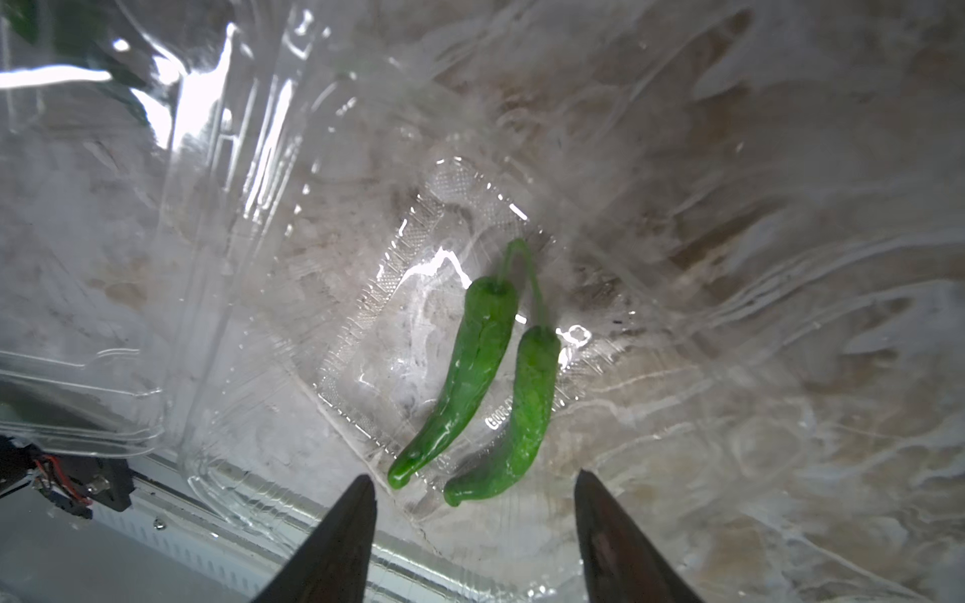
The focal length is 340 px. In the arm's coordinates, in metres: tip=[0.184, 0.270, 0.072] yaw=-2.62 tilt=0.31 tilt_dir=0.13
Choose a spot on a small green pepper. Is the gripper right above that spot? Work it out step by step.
Small green pepper: at (500, 470)
Where the gripper would land: (515, 379)
Error right in the picture ≈ -0.001 m
Error up in the picture ≈ -0.034 m
Picture right, in the arm's axes = (cos(yaw), sin(yaw)) = (cos(-2.62), sin(-2.62)) = (-0.867, -0.498)
Picture up, in the arm's axes = (-sin(yaw), cos(yaw)) = (0.498, -0.867)
Move = error right × picture right + error up × picture up = -0.001 × (-0.867, -0.498) + (-0.034) × (0.498, -0.867) = (-0.016, 0.030) m
Goal = tip + move = (0.184, 0.270) + (-0.016, 0.030) = (0.168, 0.300) m
Distance to move = √((-0.016)² + 0.030²) = 0.034 m
Lined up (within 0.02 m)? 0.034 ≥ 0.02, so no
